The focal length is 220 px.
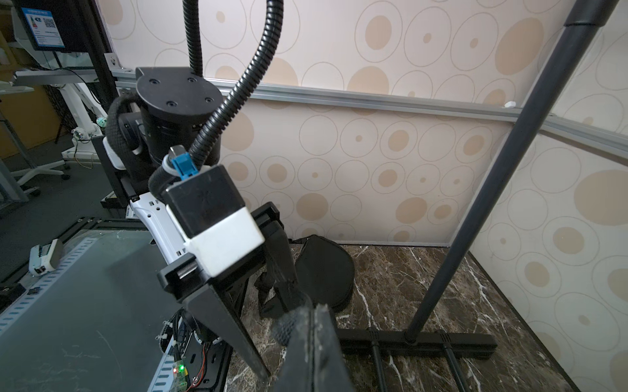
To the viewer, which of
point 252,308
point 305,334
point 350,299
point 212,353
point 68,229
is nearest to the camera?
point 305,334

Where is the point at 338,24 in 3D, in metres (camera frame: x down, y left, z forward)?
(-0.337, -0.054, 0.463)

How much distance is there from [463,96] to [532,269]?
0.458 meters

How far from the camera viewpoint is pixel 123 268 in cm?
58.3

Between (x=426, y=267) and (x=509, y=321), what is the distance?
0.695ft

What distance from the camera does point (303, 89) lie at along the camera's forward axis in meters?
0.505

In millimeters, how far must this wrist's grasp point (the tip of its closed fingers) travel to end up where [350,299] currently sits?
524

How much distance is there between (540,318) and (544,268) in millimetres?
119

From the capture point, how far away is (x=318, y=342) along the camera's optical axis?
0.074 metres

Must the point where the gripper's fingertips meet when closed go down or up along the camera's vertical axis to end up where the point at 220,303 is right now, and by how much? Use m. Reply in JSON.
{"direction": "down", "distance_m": 0.021}

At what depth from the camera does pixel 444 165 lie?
0.656 m

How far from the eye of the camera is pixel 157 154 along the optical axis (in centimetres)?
17.4

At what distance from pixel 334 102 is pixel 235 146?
0.283m

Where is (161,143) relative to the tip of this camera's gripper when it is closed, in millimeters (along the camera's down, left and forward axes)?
(-87, 115, 71)

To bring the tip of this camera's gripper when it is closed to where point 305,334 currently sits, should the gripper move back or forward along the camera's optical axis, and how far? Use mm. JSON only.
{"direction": "back", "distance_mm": 19}

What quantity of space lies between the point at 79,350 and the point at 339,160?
0.685 meters

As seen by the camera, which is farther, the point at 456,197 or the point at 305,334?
the point at 456,197

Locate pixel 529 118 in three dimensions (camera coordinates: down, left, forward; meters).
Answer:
(-0.076, -0.233, 0.235)

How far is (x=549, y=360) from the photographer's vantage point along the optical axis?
19.35 inches

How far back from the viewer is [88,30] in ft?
1.410

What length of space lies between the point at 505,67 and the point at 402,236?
525mm

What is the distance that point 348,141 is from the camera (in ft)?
1.968

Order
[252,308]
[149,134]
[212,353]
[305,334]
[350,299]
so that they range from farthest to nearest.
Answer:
[350,299] > [252,308] > [212,353] > [149,134] > [305,334]

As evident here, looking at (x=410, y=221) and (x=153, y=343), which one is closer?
(x=153, y=343)

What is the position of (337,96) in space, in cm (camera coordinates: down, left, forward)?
(-21.5, -5.8, 51.3)

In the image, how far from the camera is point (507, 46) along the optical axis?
503 mm
